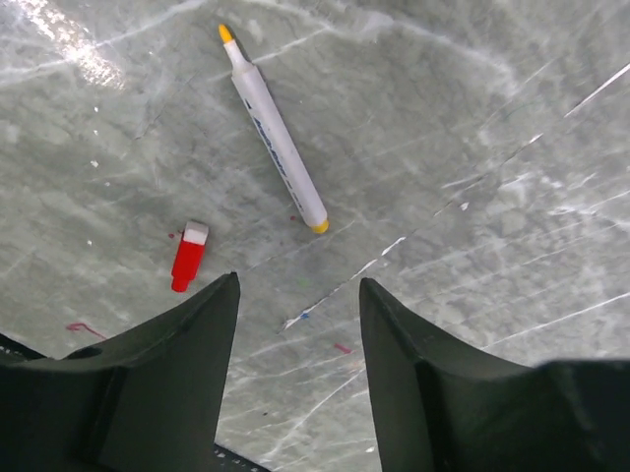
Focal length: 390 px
| width (the red pen cap) | 1.3 cm. |
| longest extent of the white pen | 11.4 cm. |
| the white pen aperture needed | 1.4 cm. |
| the white pen at x=276, y=143 / the red pen cap at x=188, y=257 distance | 7.7 cm. |
